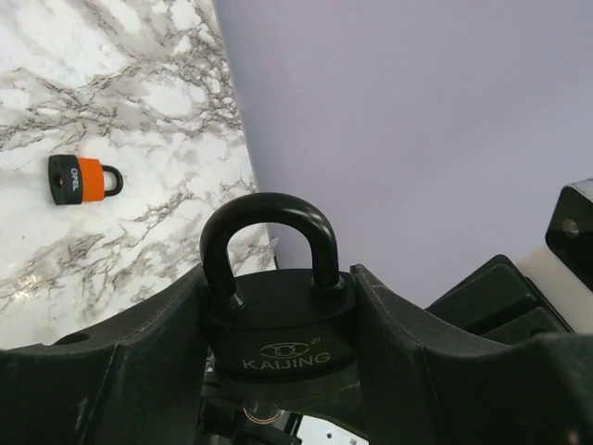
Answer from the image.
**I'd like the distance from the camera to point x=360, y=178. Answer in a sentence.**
Its depth is about 60.5 cm.

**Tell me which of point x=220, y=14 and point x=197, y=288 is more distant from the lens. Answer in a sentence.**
Point x=220, y=14 is deeper.

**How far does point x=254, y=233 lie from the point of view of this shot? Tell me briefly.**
About 62.9 cm from the camera.

